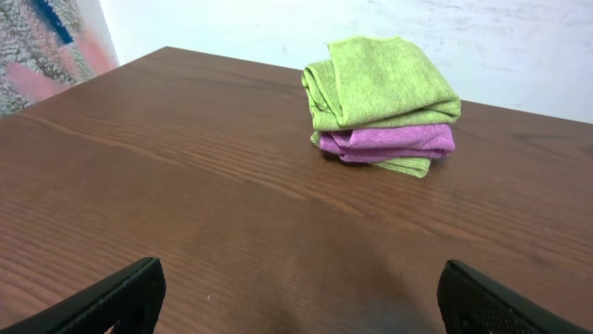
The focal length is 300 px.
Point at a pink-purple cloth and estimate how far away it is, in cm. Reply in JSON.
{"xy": [363, 145], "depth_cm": 32.3}
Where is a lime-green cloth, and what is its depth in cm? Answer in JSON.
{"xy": [412, 166], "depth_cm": 36.1}
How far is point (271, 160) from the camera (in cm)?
38.6
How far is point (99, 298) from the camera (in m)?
0.067
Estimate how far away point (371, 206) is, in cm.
33.0
